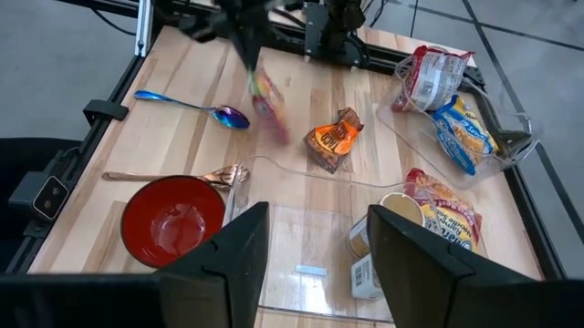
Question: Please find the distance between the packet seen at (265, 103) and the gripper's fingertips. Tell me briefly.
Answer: My estimate: 38.1 centimeters.

